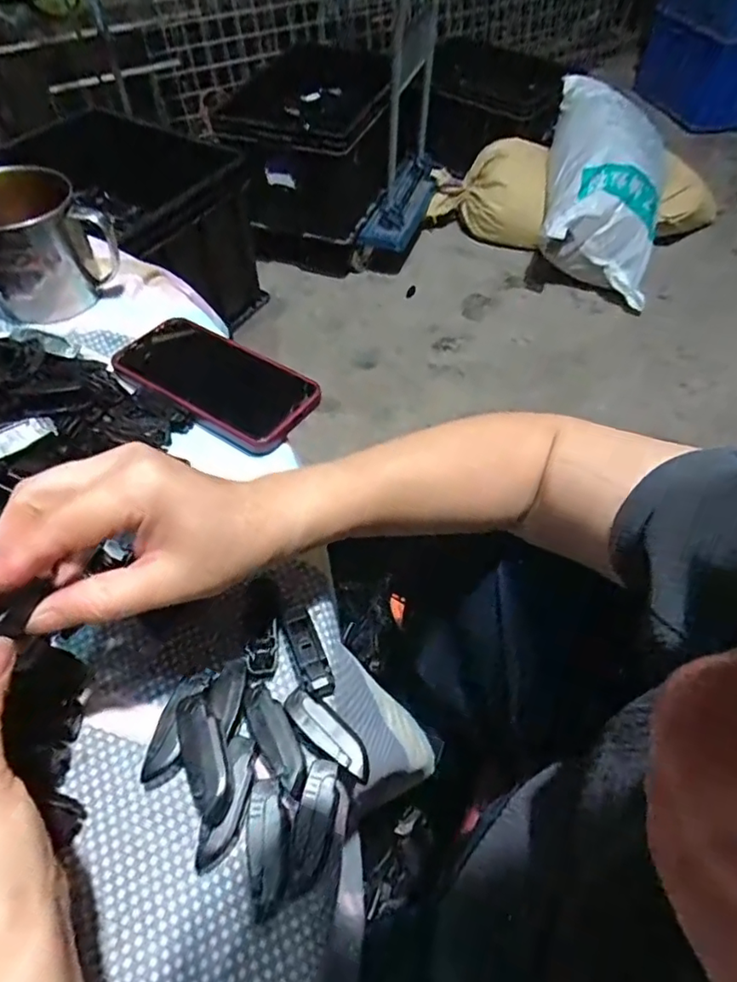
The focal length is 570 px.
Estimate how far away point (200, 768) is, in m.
0.258
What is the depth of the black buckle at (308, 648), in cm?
30.8
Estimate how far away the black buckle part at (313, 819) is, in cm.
26.3
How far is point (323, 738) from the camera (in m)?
0.279
